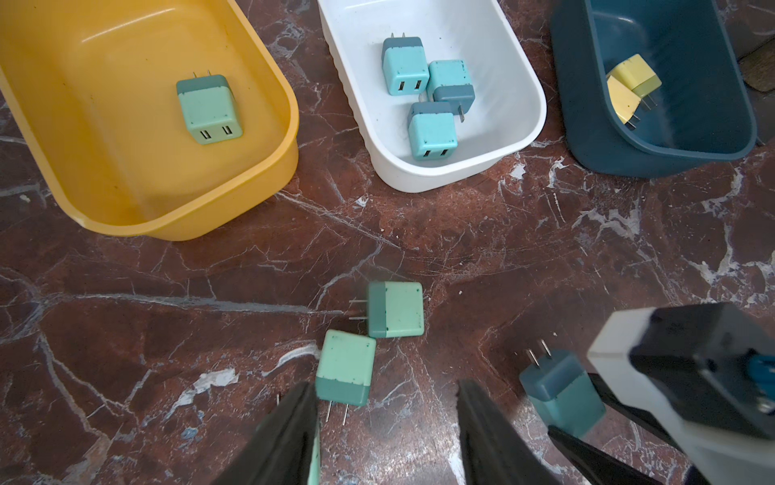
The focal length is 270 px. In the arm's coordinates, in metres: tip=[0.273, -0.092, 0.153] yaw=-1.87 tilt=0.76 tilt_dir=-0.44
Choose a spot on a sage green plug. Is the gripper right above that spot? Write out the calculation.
Sage green plug: at (343, 378)
Spot straight below the gripper: (365, 357)
Error right in the picture ~ -0.016 m
Error up in the picture ~ -0.013 m
Picture right, in the arm's axes = (cos(yaw), sin(yaw)) = (cos(-1.87), sin(-1.87)) = (-0.295, -0.956)
Picture up, in the arm's axes = (-sin(yaw), cos(yaw)) = (0.956, -0.295)
Move = error right * picture right + error up * picture up = -0.016 * (-0.295, -0.956) + (-0.013) * (0.956, -0.295) = (-0.008, 0.019) m
New position = tip + move = (0.273, -0.092) + (-0.008, 0.019) = (0.265, -0.073) m
Length of the move = sqrt((-0.008)**2 + 0.019**2) = 0.021 m
Lined up (within 0.02 m)? 0.021 >= 0.02, so no
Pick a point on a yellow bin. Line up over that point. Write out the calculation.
Yellow bin: at (95, 61)
Spot straight below the gripper: (365, 357)
Error right in the picture ~ -0.259 m
Error up in the picture ~ 0.245 m
Picture right, in the arm's axes = (cos(yaw), sin(yaw)) = (cos(-1.87), sin(-1.87)) = (-0.295, -0.956)
Picture up, in the arm's axes = (-sin(yaw), cos(yaw)) = (0.956, -0.295)
Move = error right * picture right + error up * picture up = -0.259 * (-0.295, -0.956) + 0.245 * (0.956, -0.295) = (0.311, 0.175) m
New position = tip + move = (0.273, -0.092) + (0.311, 0.175) = (0.584, 0.083) m
Length of the move = sqrt(0.311**2 + 0.175**2) = 0.357 m
Lined up already (within 0.02 m)? 0.357 >= 0.02, so no
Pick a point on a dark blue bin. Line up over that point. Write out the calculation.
Dark blue bin: at (698, 128)
Spot straight below the gripper: (365, 357)
Error right in the picture ~ 0.367 m
Error up in the picture ~ 0.219 m
Picture right, in the arm's axes = (cos(yaw), sin(yaw)) = (cos(-1.87), sin(-1.87)) = (-0.295, -0.956)
Picture up, in the arm's axes = (-sin(yaw), cos(yaw)) = (0.956, -0.295)
Move = error right * picture right + error up * picture up = 0.367 * (-0.295, -0.956) + 0.219 * (0.956, -0.295) = (0.101, -0.415) m
New position = tip + move = (0.273, -0.092) + (0.101, -0.415) = (0.374, -0.507) m
Length of the move = sqrt(0.101**2 + (-0.415)**2) = 0.427 m
Lined up already (within 0.02 m)? 0.427 >= 0.02, so no
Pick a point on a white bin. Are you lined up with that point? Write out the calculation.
White bin: at (464, 29)
Spot straight below the gripper: (365, 357)
Error right in the picture ~ 0.100 m
Error up in the picture ~ 0.310 m
Picture right, in the arm's axes = (cos(yaw), sin(yaw)) = (cos(-1.87), sin(-1.87)) = (-0.295, -0.956)
Picture up, in the arm's axes = (-sin(yaw), cos(yaw)) = (0.956, -0.295)
Move = error right * picture right + error up * picture up = 0.100 * (-0.295, -0.956) + 0.310 * (0.956, -0.295) = (0.267, -0.187) m
New position = tip + move = (0.273, -0.092) + (0.267, -0.187) = (0.540, -0.279) m
Length of the move = sqrt(0.267**2 + (-0.187)**2) = 0.326 m
Lined up (within 0.02 m)? 0.326 >= 0.02, so no
